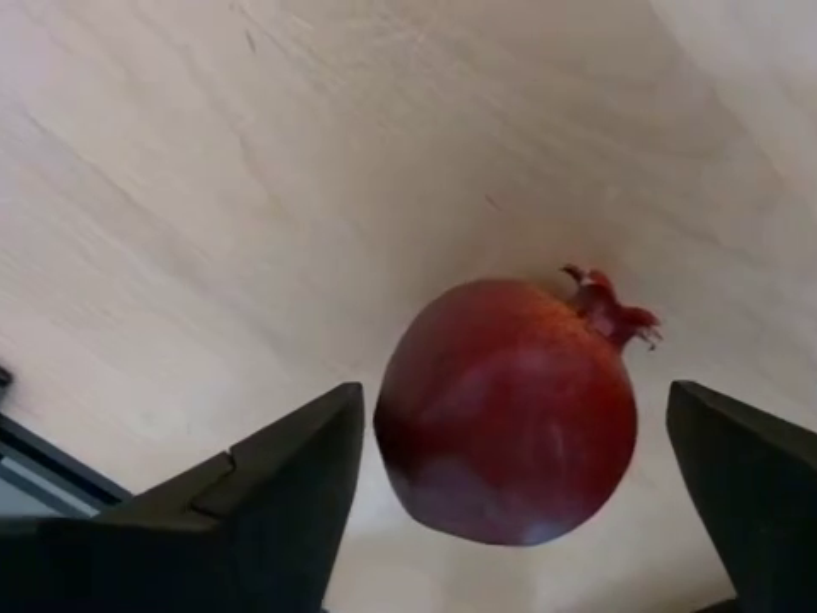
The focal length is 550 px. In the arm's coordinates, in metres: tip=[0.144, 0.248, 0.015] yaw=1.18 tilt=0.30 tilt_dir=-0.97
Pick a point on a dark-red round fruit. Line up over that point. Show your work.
Dark-red round fruit: at (506, 418)
Where the gripper would land: (514, 402)
Gap right in the image ≈ -0.001 m
Gap up in the image ≈ 0.018 m (as if seen from straight overhead; perspective puts the point's pixel below the landing spot)
Image right, in the arm's axes = (cos(yaw), sin(yaw)) = (cos(1.18), sin(1.18)) = (0.381, 0.925)
Image up, in the arm's axes = (-sin(yaw), cos(yaw)) = (-0.925, 0.381)
Move = gap right * image right + gap up * image up = -0.001 * (0.381, 0.925) + 0.018 * (-0.925, 0.381) = (-0.017, 0.006) m
Goal = tip + move = (0.144, 0.248) + (-0.017, 0.006) = (0.127, 0.254) m
Distance to move = sqrt((-0.017)^2 + 0.006^2) = 0.018 m
Lined up already (within 0.02 m)? 0.018 < 0.02, so yes
